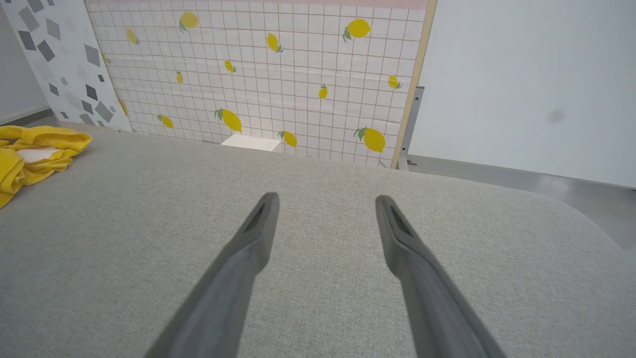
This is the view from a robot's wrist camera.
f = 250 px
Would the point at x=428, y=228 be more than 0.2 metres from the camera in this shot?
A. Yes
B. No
A
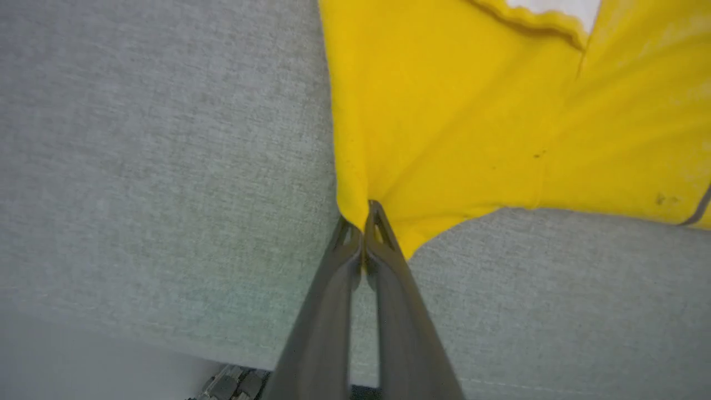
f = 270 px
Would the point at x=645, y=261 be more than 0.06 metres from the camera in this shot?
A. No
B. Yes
B
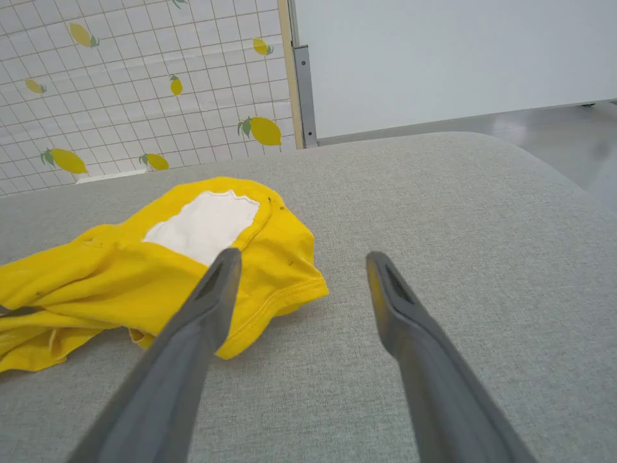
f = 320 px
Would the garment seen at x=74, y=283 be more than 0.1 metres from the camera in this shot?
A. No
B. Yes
B
